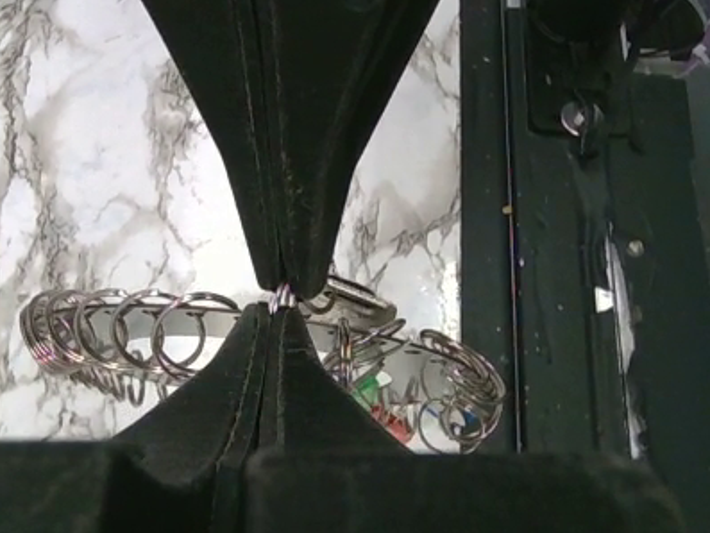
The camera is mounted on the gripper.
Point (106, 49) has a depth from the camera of 0.492 m.
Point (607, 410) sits 0.433 m from the camera.
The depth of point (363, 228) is 0.461 m.
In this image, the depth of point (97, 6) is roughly 0.505 m.
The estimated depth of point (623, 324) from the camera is 0.452 m.
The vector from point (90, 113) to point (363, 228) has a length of 0.208 m.
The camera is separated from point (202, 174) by 0.465 m.
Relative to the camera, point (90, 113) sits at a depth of 0.473 m.
